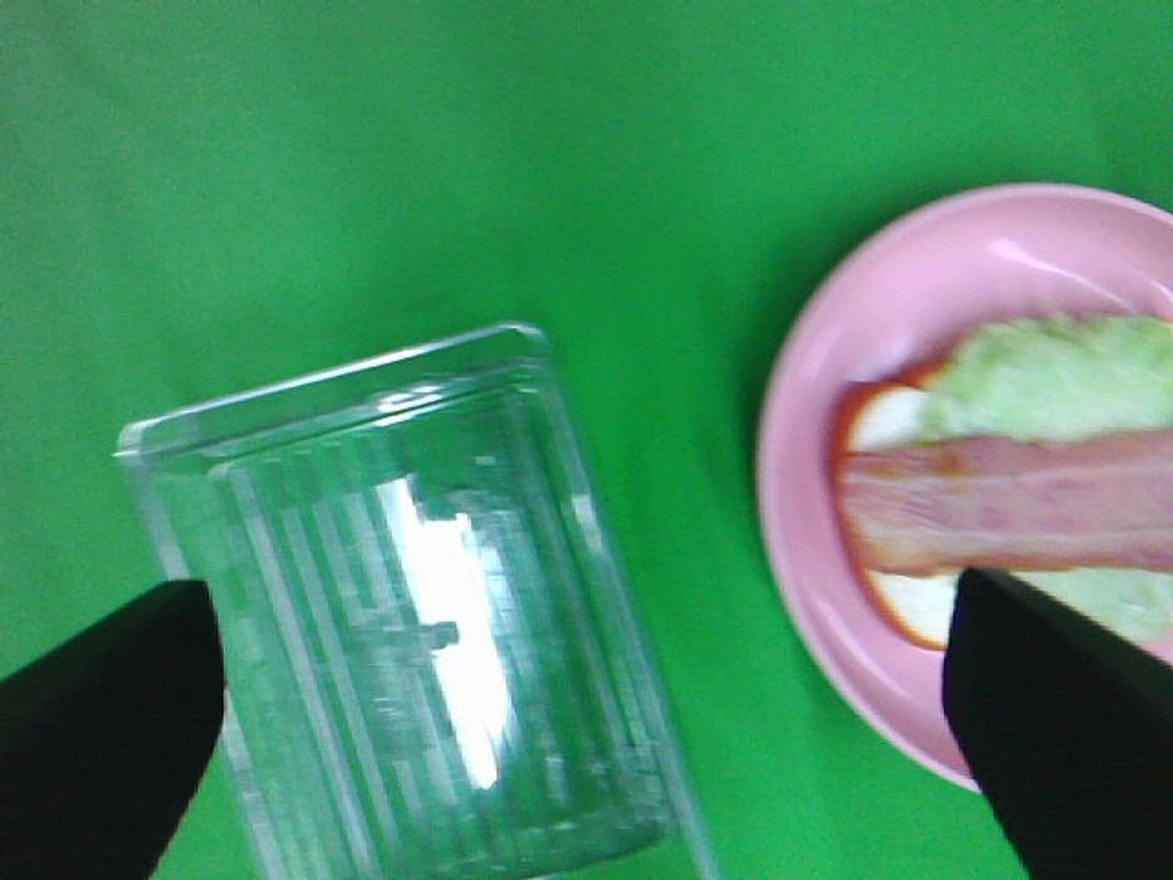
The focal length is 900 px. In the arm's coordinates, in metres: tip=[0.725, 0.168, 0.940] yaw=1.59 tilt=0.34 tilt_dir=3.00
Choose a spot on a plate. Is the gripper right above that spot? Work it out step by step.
Plate: at (975, 257)
Where the gripper would land: (537, 472)
Error right in the picture ≈ 0.155 m
Error up in the picture ≈ 0.081 m
Picture right, in the arm's axes = (cos(yaw), sin(yaw)) = (cos(1.59), sin(1.59)) = (-0.019, 1.000)
Picture up, in the arm's axes = (-sin(yaw), cos(yaw)) = (-1.000, -0.019)
Move = error right · picture right + error up · picture up = 0.155 · (-0.019, 1.000) + 0.081 · (-1.000, -0.019) = (-0.084, 0.153) m
Target = tip + move = (0.725, 0.168) + (-0.084, 0.153) = (0.641, 0.321) m
Length of the move = √((-0.084)² + 0.153²) = 0.175 m
Lined up (within 0.02 m)? 0.175 ≥ 0.02, so no
